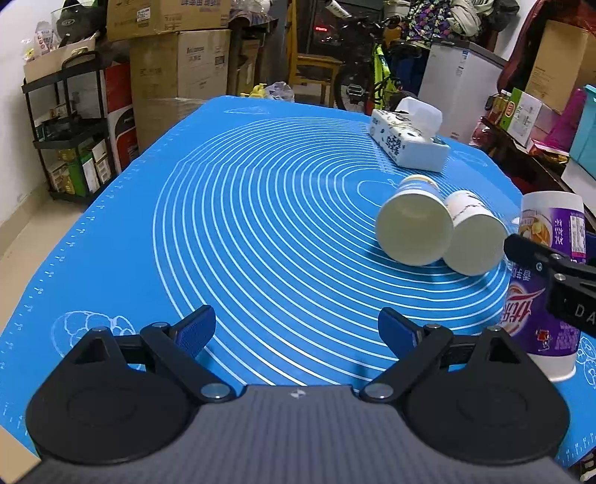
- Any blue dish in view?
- no
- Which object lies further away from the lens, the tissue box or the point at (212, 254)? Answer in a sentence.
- Measured from the camera, the farther of the tissue box and the point at (212, 254) is the tissue box.
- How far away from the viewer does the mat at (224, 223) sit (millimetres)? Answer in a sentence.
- The z-distance from the camera to the mat at (224, 223) is 246 mm.
